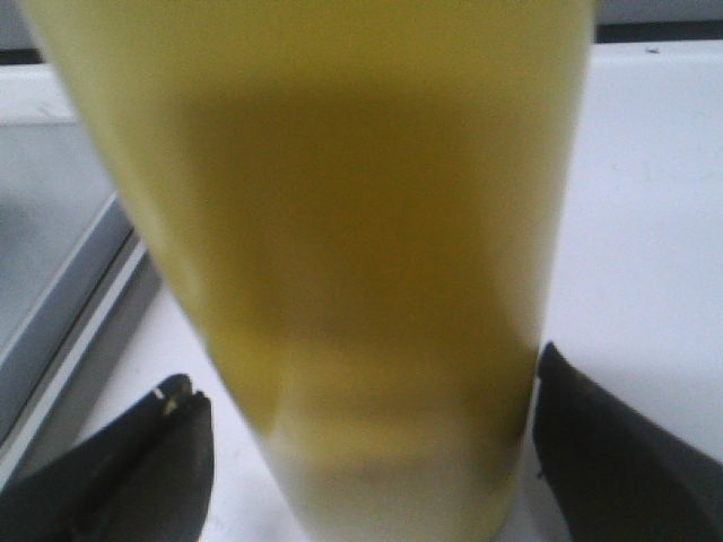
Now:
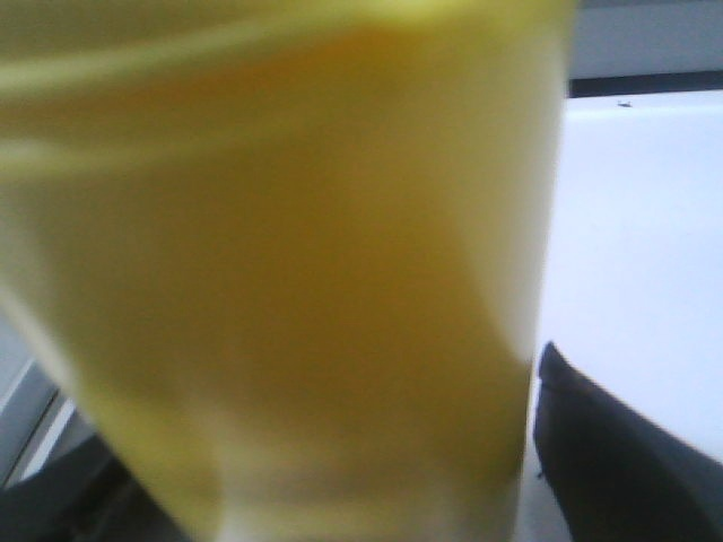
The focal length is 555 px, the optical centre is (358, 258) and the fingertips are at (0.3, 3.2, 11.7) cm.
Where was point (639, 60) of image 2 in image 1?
[670, 5]
